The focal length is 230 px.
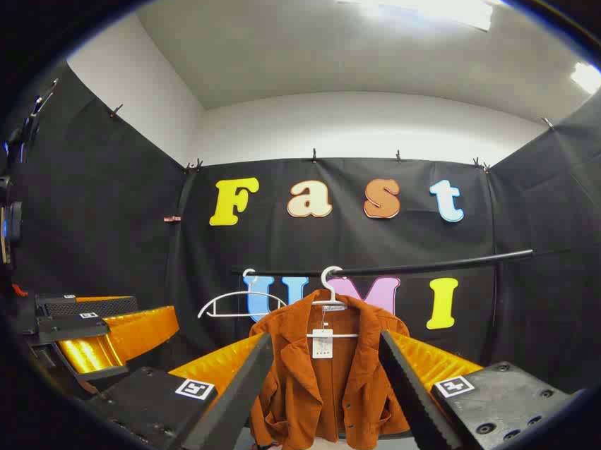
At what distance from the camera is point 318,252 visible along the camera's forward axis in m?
1.090

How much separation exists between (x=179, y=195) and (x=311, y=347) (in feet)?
4.173

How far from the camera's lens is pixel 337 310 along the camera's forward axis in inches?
19.75

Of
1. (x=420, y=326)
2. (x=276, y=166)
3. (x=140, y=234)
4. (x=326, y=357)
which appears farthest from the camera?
(x=276, y=166)

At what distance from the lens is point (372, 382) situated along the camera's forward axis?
40.0 centimetres

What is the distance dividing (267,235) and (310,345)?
29.61 inches

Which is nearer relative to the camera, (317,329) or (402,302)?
(317,329)

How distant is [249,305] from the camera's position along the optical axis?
1.017 metres

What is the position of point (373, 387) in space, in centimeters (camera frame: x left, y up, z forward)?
(-16.7, -46.0, 39.6)

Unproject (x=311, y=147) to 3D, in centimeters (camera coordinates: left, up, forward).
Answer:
(-7.7, 73.8, 177.4)

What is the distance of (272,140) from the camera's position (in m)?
1.853

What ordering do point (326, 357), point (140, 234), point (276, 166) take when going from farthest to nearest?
point (276, 166), point (140, 234), point (326, 357)

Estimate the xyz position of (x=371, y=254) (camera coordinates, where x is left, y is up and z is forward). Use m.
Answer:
(-0.348, -0.163, 1.052)

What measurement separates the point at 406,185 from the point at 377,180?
175mm

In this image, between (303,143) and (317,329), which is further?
(303,143)

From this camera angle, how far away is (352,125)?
6.019ft

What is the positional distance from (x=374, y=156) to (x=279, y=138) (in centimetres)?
94.4

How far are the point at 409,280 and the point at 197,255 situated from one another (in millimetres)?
1112

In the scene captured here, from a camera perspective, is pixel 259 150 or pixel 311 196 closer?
pixel 311 196

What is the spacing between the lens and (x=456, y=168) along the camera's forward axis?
119.4 centimetres

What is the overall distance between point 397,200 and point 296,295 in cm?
77.8

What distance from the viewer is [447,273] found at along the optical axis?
3.069ft

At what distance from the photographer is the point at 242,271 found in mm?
1088
